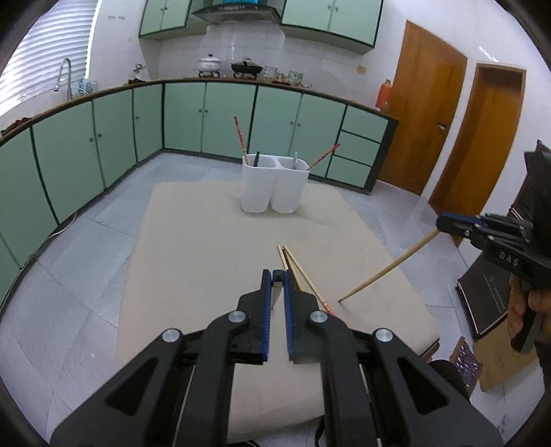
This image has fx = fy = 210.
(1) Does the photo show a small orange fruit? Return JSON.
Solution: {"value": false}
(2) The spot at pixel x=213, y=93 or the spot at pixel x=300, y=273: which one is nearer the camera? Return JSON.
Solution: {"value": "spot at pixel x=300, y=273"}
